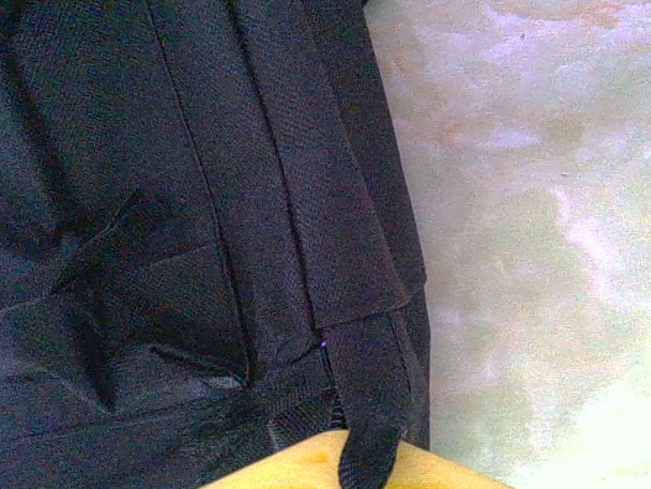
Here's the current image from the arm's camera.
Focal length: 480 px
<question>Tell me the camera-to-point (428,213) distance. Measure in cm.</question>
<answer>~18.6 centimetres</answer>
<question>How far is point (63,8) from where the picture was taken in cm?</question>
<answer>~17.5 centimetres</answer>
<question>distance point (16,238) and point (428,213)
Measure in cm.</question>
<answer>~15.4 centimetres</answer>
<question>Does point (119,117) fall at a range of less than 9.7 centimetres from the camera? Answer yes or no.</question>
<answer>No</answer>
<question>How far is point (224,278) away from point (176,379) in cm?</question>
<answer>~3.9 centimetres</answer>
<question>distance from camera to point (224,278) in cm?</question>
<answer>~15.9 centimetres</answer>
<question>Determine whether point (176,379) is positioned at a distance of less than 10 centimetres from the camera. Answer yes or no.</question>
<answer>No</answer>
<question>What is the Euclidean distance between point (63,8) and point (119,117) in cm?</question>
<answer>~4.3 centimetres</answer>
